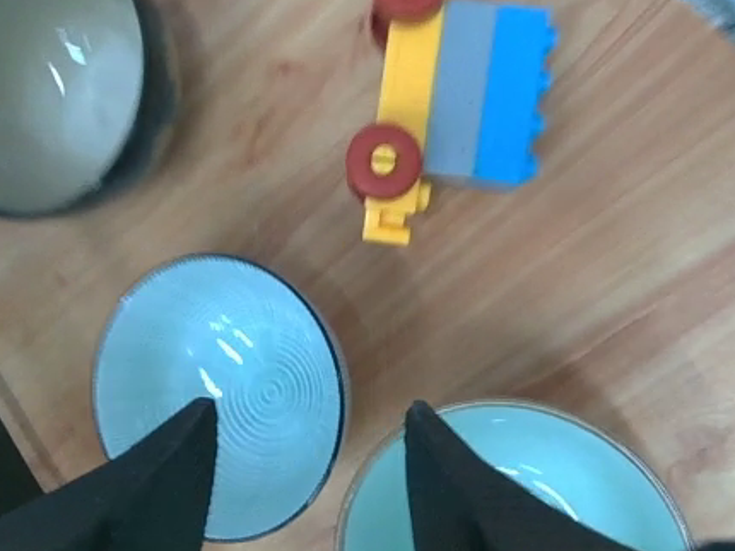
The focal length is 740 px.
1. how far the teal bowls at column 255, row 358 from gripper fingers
I'd put it at 6.5 in.
